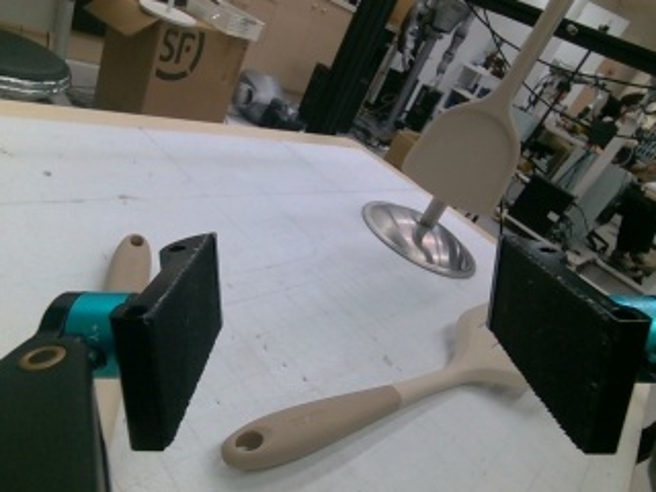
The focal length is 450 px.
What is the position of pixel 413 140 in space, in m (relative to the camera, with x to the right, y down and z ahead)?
(0.435, -0.543, 2.296)

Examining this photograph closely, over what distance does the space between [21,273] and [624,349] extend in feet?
0.878

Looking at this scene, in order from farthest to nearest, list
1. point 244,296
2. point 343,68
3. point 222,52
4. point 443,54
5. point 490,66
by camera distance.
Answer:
point 490,66, point 443,54, point 222,52, point 343,68, point 244,296

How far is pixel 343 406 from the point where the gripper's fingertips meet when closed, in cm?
14.3

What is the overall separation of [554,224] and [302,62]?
2.071m

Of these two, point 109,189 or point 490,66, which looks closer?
point 109,189

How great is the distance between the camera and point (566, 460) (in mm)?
307

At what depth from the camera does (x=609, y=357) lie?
0.221 ft

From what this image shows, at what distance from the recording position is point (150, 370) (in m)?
0.069

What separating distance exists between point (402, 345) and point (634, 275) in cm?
355.3

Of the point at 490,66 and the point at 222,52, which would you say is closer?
the point at 222,52

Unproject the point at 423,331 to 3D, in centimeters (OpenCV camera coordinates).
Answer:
(7.7, 6.9, 36.5)

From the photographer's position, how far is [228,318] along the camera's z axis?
10.79 inches

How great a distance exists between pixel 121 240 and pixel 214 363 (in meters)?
0.100

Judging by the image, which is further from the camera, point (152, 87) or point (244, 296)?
point (152, 87)

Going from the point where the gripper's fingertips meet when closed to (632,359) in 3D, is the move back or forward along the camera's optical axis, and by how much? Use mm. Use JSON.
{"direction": "back", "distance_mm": 45}

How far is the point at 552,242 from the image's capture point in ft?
9.552

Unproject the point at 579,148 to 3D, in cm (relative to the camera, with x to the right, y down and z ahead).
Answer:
(185.5, -72.1, 333.0)

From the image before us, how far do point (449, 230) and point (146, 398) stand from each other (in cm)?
58.4

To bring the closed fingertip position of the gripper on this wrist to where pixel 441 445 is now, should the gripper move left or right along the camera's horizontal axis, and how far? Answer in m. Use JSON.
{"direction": "right", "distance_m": 0.061}

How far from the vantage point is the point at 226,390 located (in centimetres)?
22.9

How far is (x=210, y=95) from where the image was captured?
74.80 inches

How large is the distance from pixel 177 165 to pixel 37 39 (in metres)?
1.722

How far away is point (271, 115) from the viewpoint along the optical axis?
2.438 meters

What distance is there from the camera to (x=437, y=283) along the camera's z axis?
0.452 meters

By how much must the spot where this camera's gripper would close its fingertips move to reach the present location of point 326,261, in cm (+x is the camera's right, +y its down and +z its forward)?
(-0.8, 0.7, 27.6)

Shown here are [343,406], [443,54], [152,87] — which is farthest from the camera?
[443,54]
